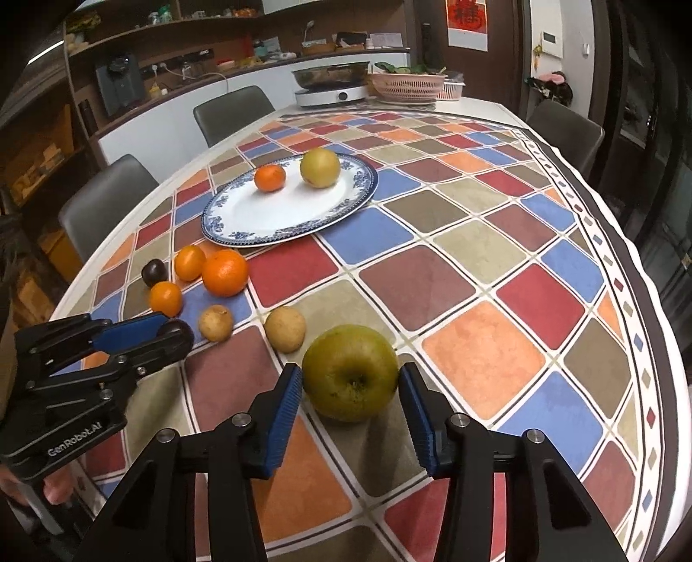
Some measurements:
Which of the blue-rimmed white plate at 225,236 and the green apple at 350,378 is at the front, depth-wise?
the green apple
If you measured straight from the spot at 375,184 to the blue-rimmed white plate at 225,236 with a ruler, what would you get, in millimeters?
165 mm
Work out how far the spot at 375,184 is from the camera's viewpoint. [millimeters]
266 mm
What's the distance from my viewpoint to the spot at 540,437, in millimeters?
60 mm
